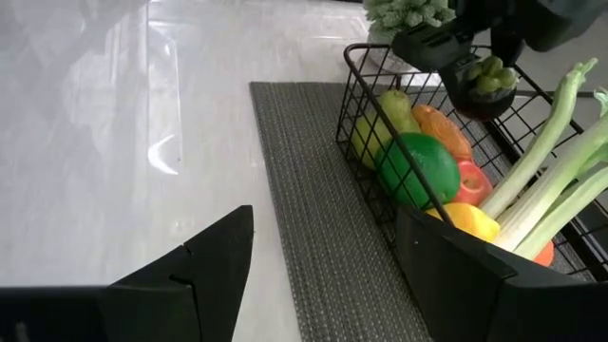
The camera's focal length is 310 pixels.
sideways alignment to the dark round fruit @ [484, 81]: Right by 168 millimeters
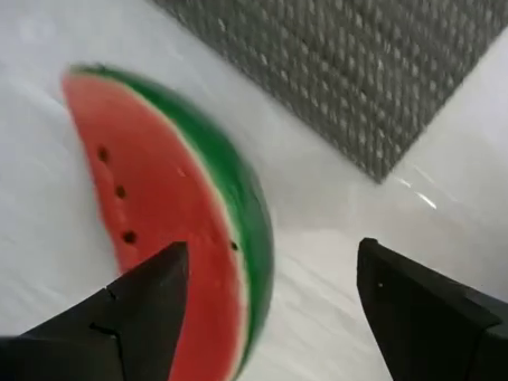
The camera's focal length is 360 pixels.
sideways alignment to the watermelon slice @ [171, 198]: Left by 36 millimeters
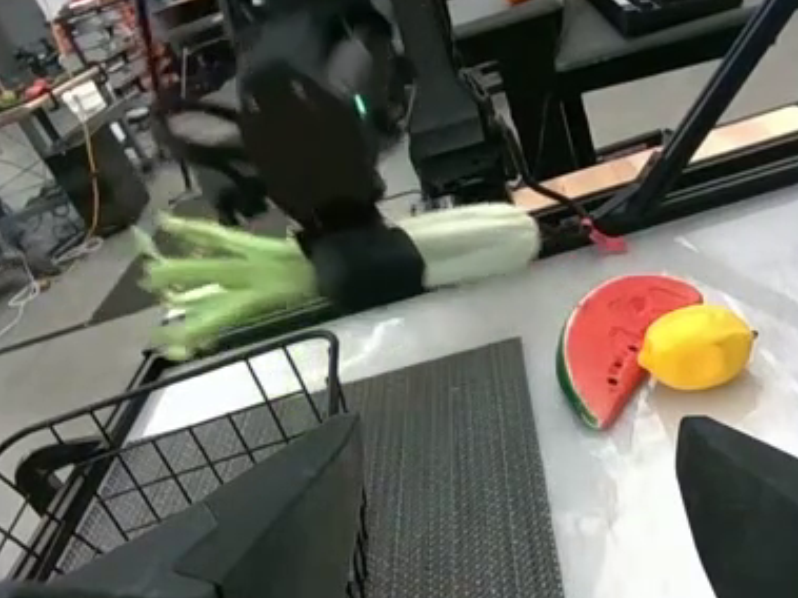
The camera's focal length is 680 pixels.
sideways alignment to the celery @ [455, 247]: Left by 14 millimeters
